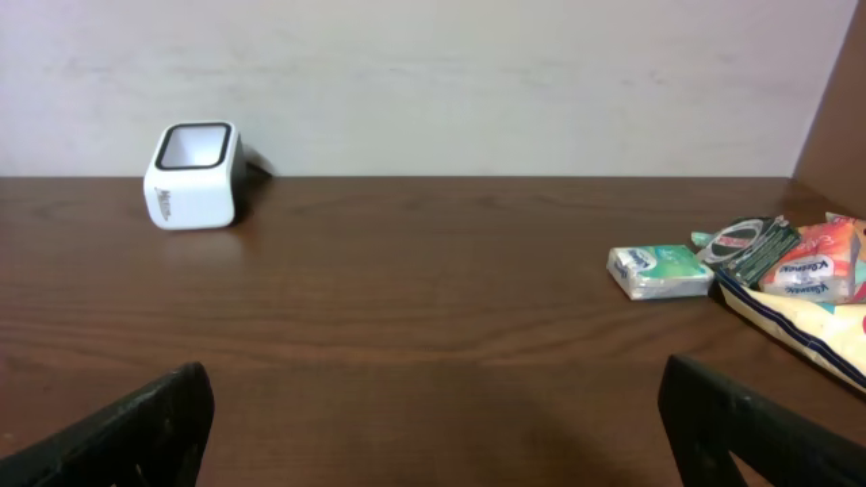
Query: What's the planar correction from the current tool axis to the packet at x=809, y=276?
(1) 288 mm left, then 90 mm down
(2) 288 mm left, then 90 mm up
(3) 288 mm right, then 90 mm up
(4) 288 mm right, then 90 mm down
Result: (4) 288 mm right, then 90 mm down
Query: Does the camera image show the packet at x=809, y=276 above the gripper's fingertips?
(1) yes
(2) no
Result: (1) yes
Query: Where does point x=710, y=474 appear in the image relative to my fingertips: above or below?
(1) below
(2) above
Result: (1) below
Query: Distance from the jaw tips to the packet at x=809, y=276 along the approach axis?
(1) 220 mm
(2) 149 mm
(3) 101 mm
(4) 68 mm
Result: (1) 220 mm
